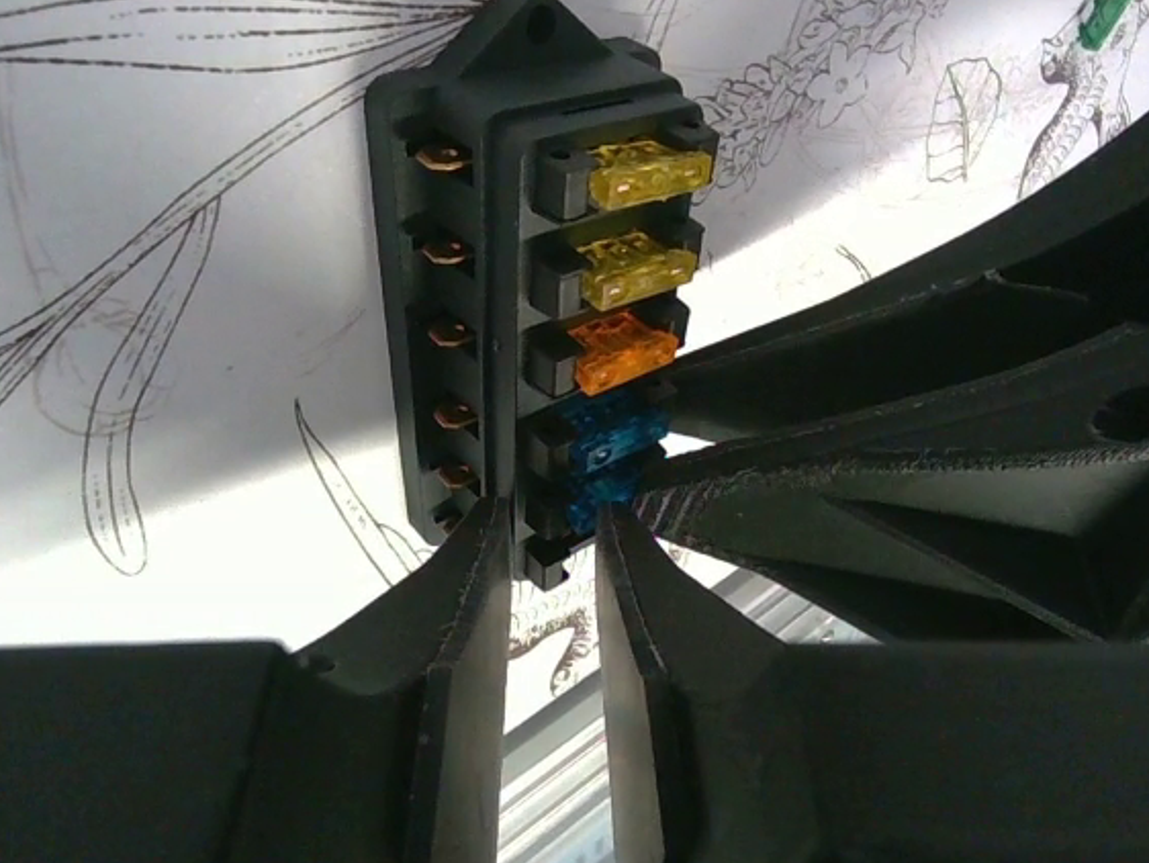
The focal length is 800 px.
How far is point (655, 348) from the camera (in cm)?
13.0
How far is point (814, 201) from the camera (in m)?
0.202
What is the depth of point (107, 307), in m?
0.109
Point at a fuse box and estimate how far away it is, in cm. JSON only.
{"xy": [542, 160], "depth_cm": 10.6}
